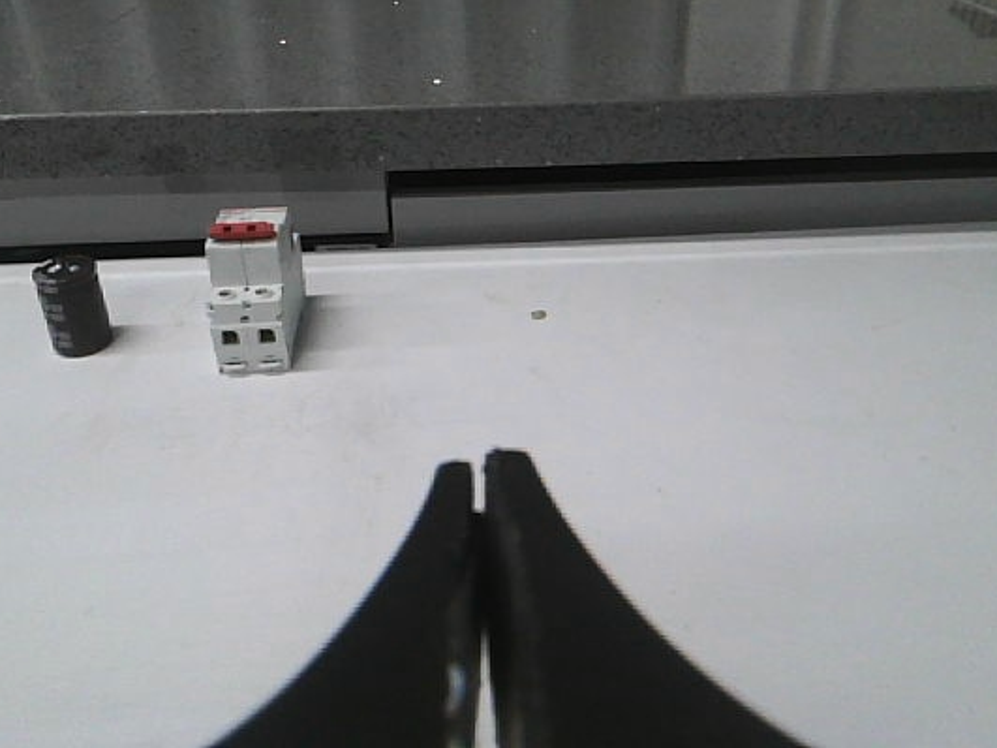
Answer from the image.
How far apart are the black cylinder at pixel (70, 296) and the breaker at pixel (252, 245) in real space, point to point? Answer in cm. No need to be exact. About 10cm apart.
